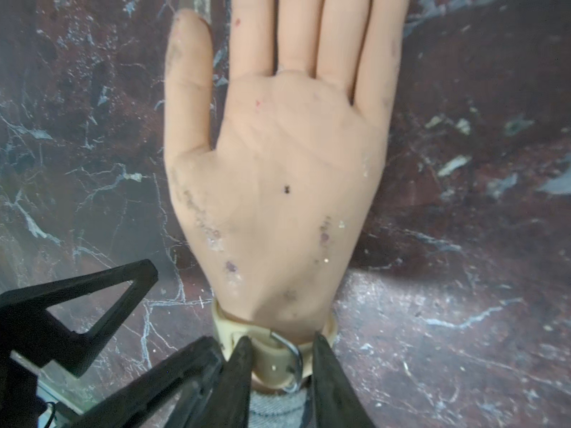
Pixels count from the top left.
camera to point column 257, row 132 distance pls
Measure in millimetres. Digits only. 92
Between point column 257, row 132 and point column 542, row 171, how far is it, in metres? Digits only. 0.104
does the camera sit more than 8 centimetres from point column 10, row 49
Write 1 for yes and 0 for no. 1
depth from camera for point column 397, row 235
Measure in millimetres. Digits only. 112
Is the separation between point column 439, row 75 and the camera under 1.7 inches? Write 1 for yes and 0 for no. 0
